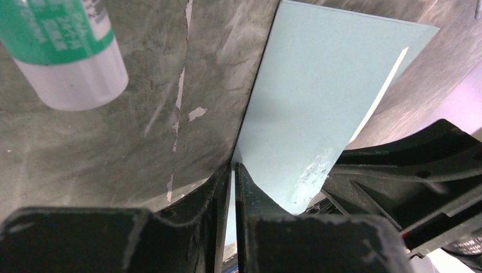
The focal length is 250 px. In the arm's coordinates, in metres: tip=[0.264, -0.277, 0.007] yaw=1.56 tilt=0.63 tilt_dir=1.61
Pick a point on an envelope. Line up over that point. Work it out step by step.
Envelope: at (318, 85)
Where the gripper would land: (228, 164)
Error right in the picture ≈ 0.054 m
Error up in the picture ≈ 0.042 m
Picture right, in the arm's axes = (cos(yaw), sin(yaw)) = (cos(1.56), sin(1.56)) = (0.011, 1.000)
Picture up, in the arm's axes = (-sin(yaw), cos(yaw)) = (-1.000, 0.011)
Move = error right · picture right + error up · picture up = 0.054 · (0.011, 1.000) + 0.042 · (-1.000, 0.011) = (-0.041, 0.054) m
Goal = tip + move = (0.264, -0.277) + (-0.041, 0.054) = (0.223, -0.223) m
Length of the move = √((-0.041)² + 0.054²) = 0.068 m
Already lined up (within 0.02 m)? 0.068 ≥ 0.02, so no
